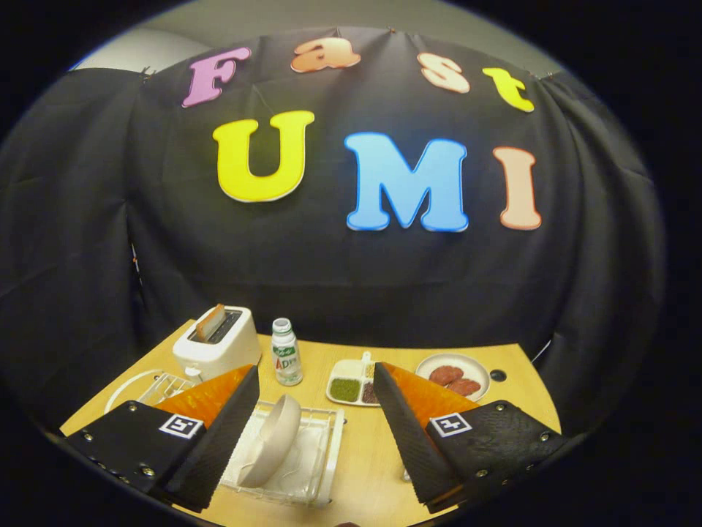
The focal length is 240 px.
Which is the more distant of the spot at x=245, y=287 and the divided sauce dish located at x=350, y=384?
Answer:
the spot at x=245, y=287
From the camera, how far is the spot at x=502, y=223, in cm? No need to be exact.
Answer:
62 centimetres
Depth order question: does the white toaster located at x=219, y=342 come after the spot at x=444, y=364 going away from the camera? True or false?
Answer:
false
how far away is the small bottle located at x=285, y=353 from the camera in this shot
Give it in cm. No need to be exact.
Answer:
44 centimetres
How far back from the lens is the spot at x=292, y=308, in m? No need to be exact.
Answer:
0.71 metres
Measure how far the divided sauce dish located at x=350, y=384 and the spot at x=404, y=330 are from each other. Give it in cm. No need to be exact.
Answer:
30 centimetres
